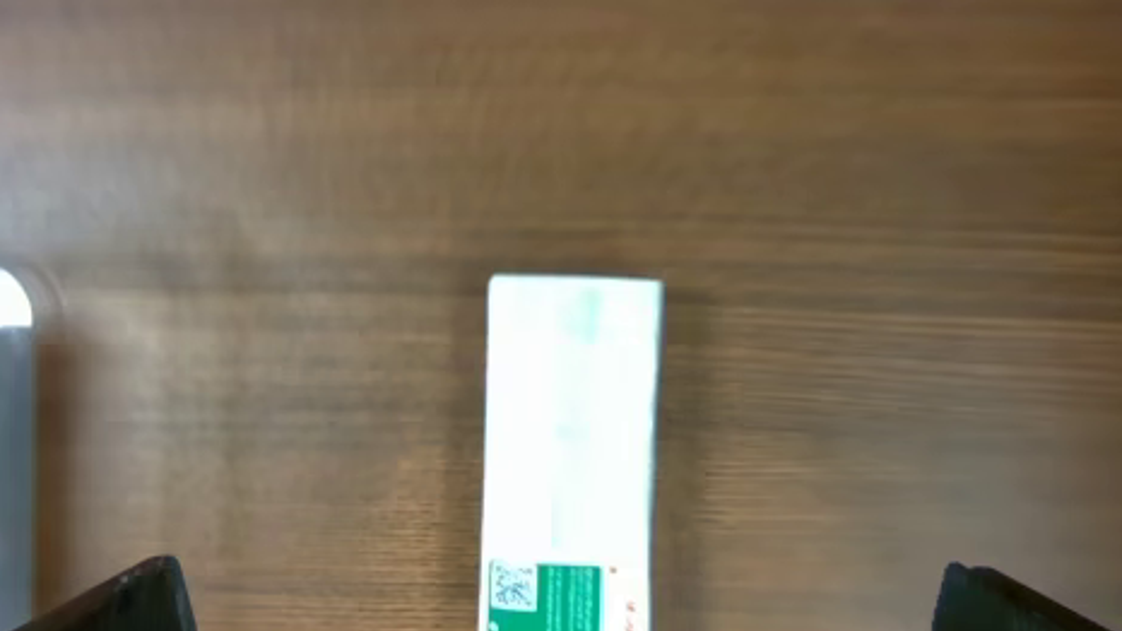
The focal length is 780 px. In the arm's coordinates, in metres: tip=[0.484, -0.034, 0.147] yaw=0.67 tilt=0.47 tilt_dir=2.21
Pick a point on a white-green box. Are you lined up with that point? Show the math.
White-green box: at (567, 603)
Spot straight below the gripper: (578, 447)
Offset right in the picture ≈ -0.004 m
Offset up in the picture ≈ -0.045 m
Picture right, in the arm's axes = (cos(yaw), sin(yaw)) = (cos(0.67), sin(0.67)) = (0.784, 0.621)
Picture up, in the arm's axes = (-sin(yaw), cos(yaw)) = (-0.621, 0.784)
Move = offset right · picture right + offset up · picture up = -0.004 · (0.784, 0.621) + (-0.045) · (-0.621, 0.784) = (0.025, -0.038) m
New position = tip + move = (0.484, -0.034) + (0.025, -0.038) = (0.509, -0.072) m
Distance to move = √(0.025² + (-0.038)²) = 0.045 m
Lined up (within 0.02 m)? 0.045 ≥ 0.02, so no
